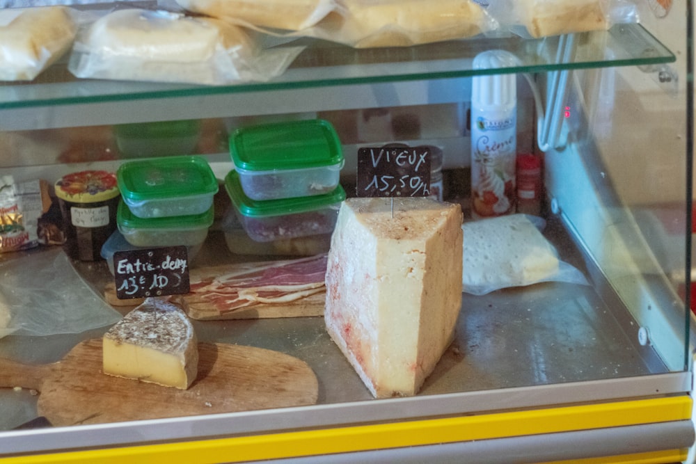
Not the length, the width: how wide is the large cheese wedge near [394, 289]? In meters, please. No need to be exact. It measures about 0.16m.
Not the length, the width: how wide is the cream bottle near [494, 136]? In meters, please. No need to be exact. It measures about 0.06m.
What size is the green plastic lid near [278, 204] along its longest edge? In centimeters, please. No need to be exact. close to 15cm
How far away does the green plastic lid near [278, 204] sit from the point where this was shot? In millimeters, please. The camera is 1606mm from the green plastic lid near [278, 204].
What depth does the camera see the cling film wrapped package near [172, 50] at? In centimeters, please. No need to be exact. It's about 129cm away.
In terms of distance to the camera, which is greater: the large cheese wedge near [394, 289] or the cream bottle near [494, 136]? The cream bottle sits farther back.
